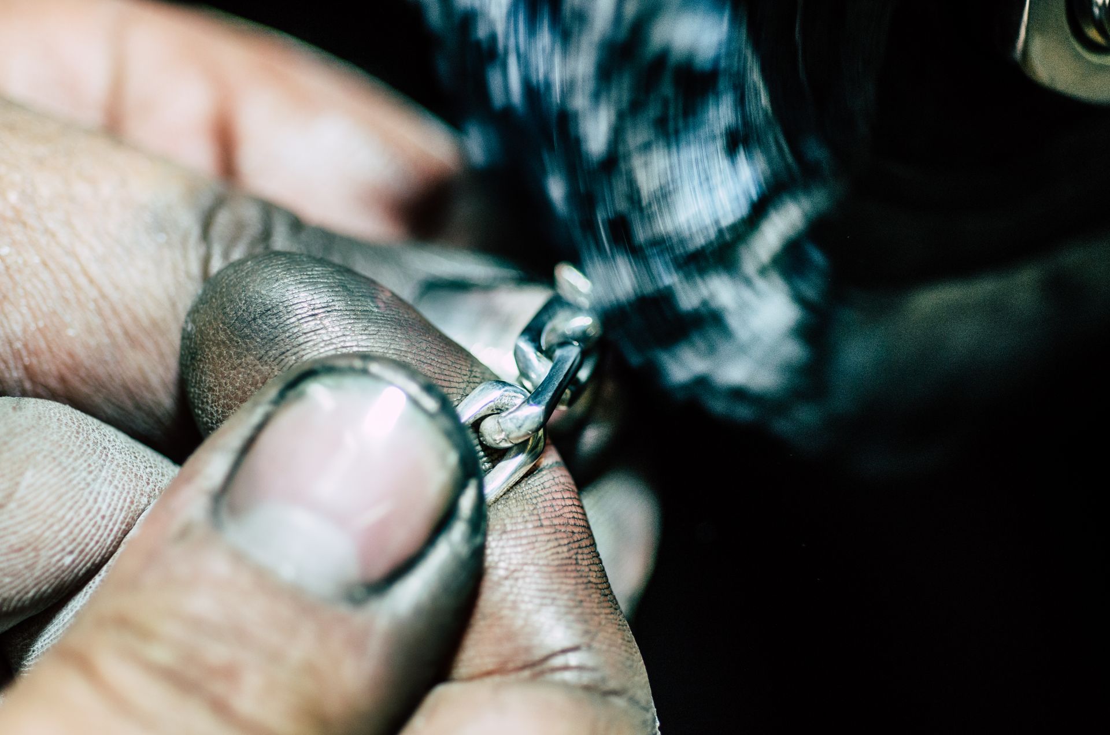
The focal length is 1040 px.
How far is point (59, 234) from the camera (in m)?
0.083
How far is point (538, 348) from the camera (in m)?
0.077
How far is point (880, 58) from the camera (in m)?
0.084
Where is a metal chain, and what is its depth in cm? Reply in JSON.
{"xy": [541, 374], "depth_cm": 7.5}
